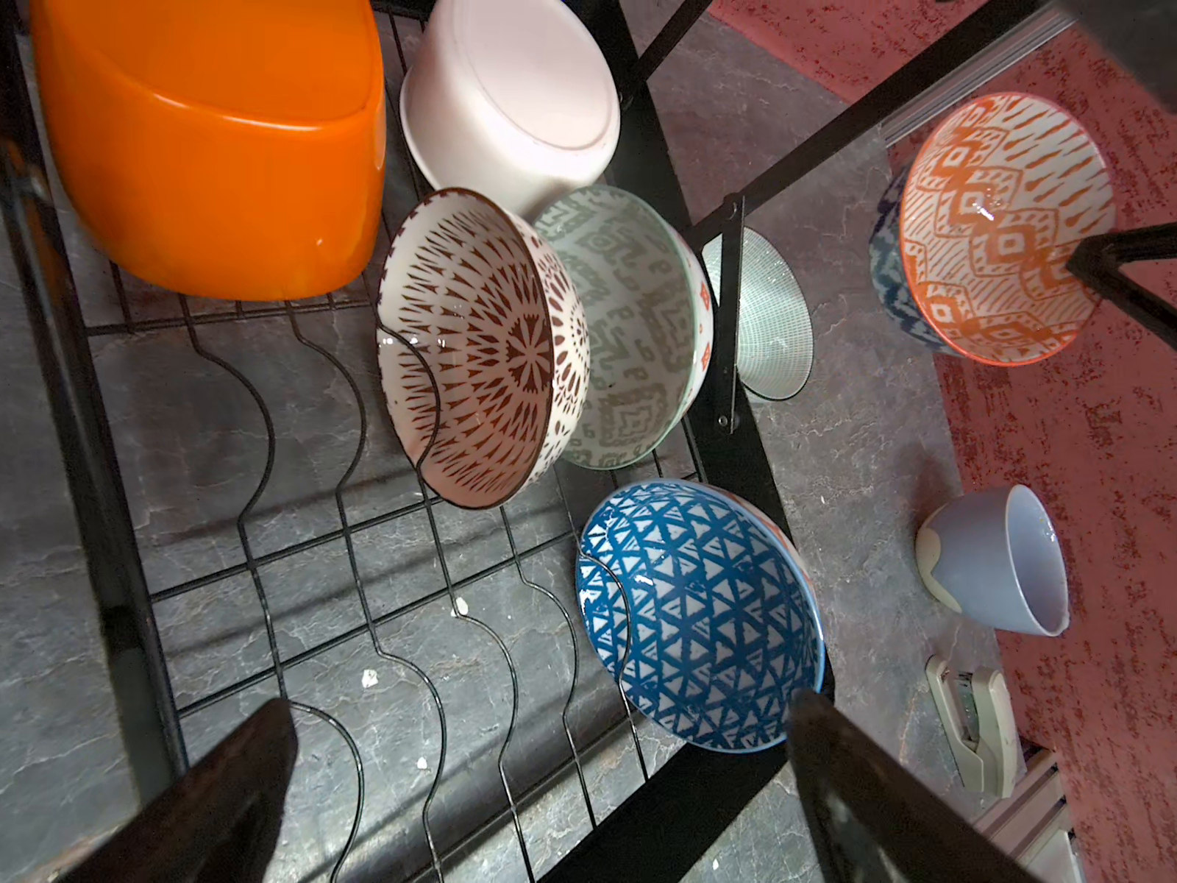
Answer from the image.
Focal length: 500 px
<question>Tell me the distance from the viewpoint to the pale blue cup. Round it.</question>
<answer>Around 40 cm.</answer>
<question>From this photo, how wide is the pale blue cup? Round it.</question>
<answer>Around 13 cm.</answer>
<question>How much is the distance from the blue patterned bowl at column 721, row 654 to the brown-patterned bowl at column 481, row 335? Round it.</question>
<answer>Around 19 cm.</answer>
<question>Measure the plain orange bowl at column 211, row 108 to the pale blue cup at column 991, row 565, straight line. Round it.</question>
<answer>Around 56 cm.</answer>
